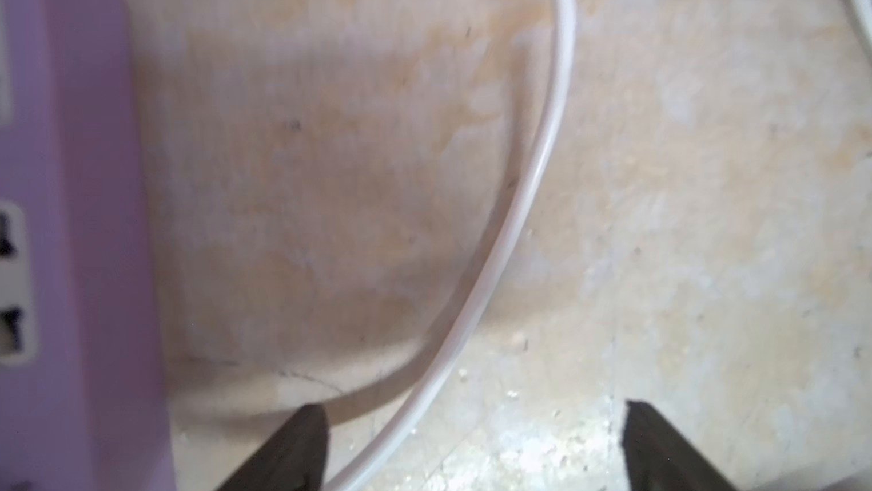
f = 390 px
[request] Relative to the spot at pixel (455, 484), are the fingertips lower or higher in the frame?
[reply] higher
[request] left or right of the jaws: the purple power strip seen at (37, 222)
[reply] left
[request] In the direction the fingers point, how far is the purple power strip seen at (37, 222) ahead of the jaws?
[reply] about 1.3 cm
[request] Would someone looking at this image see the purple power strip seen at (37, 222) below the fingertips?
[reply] no
